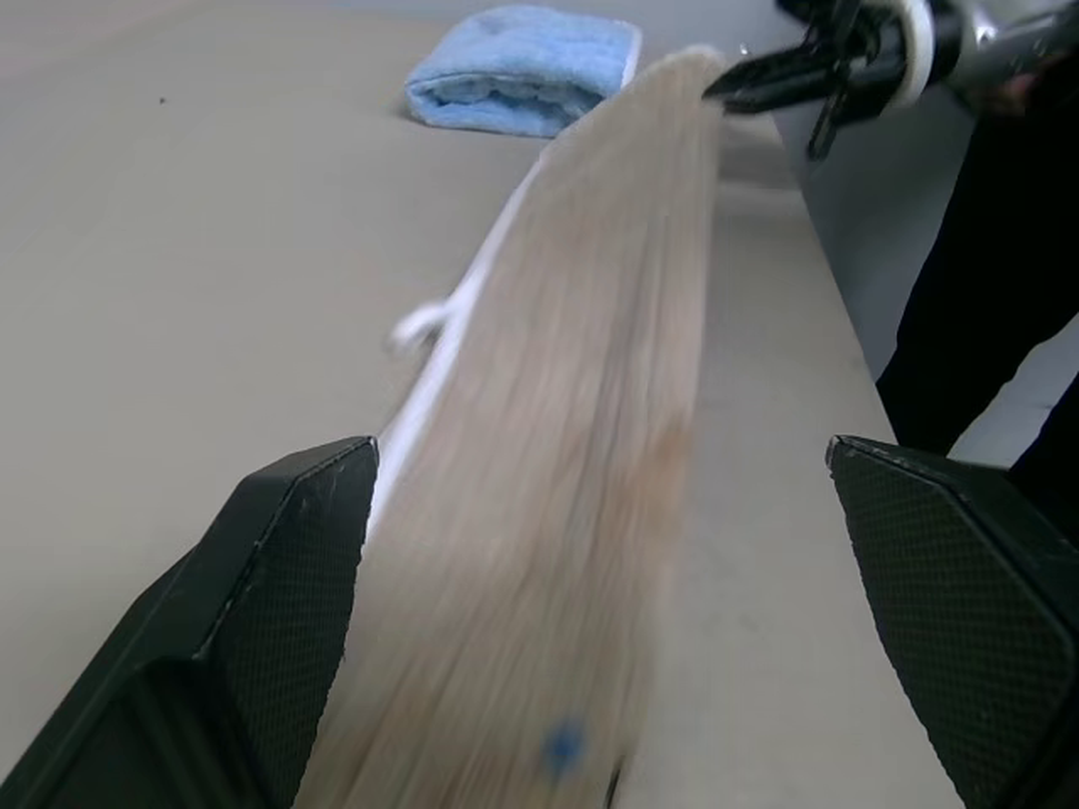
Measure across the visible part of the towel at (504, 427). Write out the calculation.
Physical size ≈ 10.9 cm
Endpoints: (402, 406), (684, 464)
Size in pixels = √((684 − 402)² + (464 − 406)²) = 288 px
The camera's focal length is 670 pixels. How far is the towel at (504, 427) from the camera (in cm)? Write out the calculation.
Distance = focal length × physical size / size in pixels = 670 × 10.9 / 288 = 25.4 cm
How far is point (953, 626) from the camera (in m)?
0.072
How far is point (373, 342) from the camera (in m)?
0.284
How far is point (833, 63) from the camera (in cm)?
35.1
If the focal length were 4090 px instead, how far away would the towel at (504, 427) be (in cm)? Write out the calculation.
Distance = focal length × physical size / size in pixels = 4090 × 10.9 / 288 = 154.8 cm
